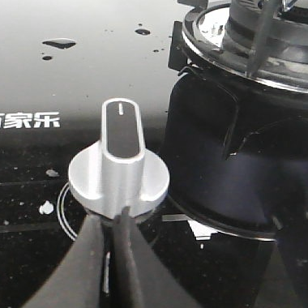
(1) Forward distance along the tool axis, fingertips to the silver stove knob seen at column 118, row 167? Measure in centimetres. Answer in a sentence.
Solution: Along where the gripper points, the separation between its tips and the silver stove knob seen at column 118, row 167 is 2.9 cm.
